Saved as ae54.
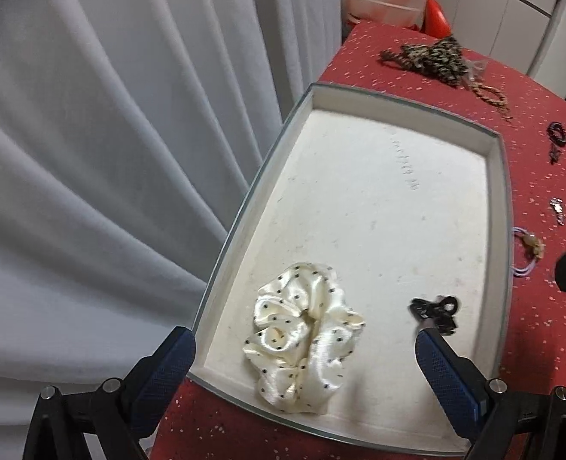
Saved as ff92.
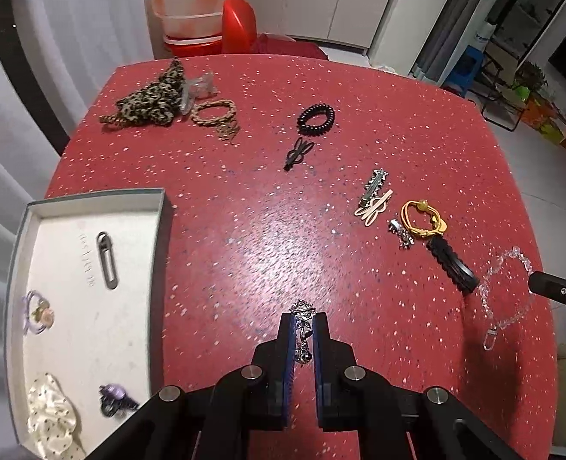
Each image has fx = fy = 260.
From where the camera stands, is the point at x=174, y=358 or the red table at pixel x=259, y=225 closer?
the point at x=174, y=358
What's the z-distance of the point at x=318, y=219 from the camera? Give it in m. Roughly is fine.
0.27 metres
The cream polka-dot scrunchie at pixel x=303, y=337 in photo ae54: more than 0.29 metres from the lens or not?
no
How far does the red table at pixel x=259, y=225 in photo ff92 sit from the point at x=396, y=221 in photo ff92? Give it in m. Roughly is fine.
0.14 metres
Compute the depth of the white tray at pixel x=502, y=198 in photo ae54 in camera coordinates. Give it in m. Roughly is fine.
0.18 metres
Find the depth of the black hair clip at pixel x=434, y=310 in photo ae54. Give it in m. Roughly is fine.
0.16 metres
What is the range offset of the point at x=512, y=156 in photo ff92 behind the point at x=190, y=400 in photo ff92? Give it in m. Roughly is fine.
1.21 metres
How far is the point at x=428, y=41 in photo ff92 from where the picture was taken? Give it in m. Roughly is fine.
1.16 metres
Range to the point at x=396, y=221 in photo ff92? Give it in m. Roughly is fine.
0.26 metres
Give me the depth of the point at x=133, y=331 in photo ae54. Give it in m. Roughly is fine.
0.40 metres
